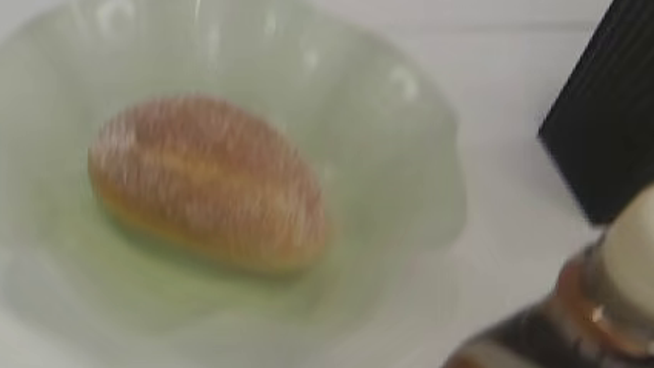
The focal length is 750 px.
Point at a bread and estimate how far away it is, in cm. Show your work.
Pixel: (208, 180)
Edge pixels: (101, 131), (326, 230)
Span in pixels = √((326 - 101)² + (230 - 131)²) = 246 px
True span ≈ 10.4 cm
Distance from the camera = focal length · true span / span in pixels = 750 · 10.4 / 246 = 31.7 cm
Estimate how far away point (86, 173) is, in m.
0.36
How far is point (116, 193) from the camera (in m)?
0.31
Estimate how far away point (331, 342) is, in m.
0.33
